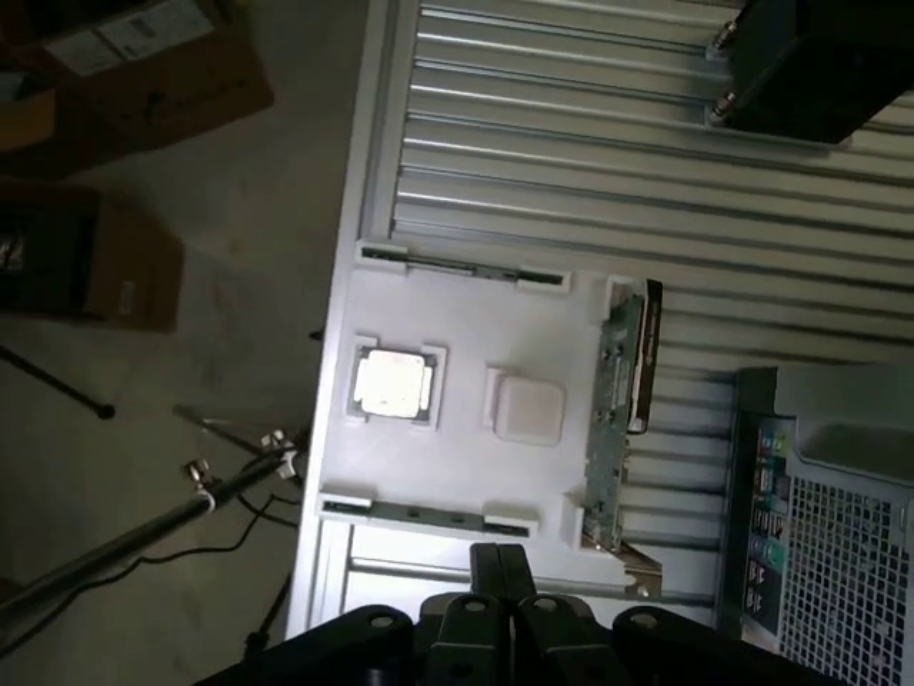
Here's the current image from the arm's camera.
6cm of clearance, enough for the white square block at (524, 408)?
yes
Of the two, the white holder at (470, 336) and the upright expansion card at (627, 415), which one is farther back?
the white holder
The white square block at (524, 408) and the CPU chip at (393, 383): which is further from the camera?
the CPU chip
